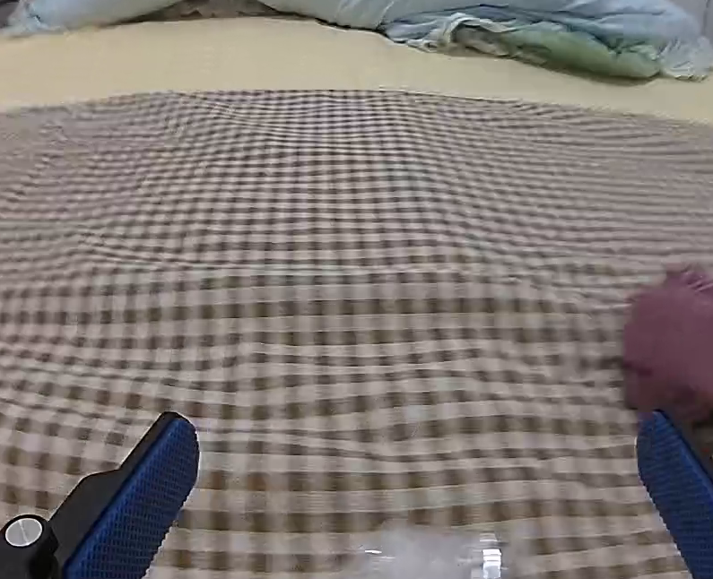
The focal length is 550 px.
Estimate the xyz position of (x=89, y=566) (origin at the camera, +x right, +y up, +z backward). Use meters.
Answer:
(-0.042, -0.043, -0.071)

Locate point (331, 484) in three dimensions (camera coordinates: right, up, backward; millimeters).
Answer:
(-10, -67, -181)

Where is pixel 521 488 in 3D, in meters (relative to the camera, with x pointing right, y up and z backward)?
(0.057, -0.071, -0.180)

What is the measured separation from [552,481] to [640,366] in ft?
0.247

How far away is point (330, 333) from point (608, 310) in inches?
5.42

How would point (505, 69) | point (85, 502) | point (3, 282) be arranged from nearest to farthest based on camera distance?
point (85, 502) → point (3, 282) → point (505, 69)

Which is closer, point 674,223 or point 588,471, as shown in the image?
point 588,471

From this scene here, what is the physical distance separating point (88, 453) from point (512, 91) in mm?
584

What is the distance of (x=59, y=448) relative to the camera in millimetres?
179

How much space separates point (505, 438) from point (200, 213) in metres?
0.228

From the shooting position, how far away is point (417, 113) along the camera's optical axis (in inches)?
19.52

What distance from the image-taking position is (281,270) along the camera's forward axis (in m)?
0.285

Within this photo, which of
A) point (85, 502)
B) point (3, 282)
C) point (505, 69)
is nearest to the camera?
point (85, 502)

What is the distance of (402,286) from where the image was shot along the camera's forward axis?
0.858ft

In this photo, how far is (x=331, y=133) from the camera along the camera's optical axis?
451 mm

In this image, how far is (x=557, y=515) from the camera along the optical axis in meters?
0.171

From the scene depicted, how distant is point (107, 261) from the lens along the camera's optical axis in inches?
11.18

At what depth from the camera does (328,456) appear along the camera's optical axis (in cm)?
19.1

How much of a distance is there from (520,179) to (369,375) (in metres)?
0.236

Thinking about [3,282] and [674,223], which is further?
[674,223]

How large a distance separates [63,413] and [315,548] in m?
0.111

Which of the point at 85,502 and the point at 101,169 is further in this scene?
the point at 101,169

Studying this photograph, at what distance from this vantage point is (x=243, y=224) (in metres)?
0.323
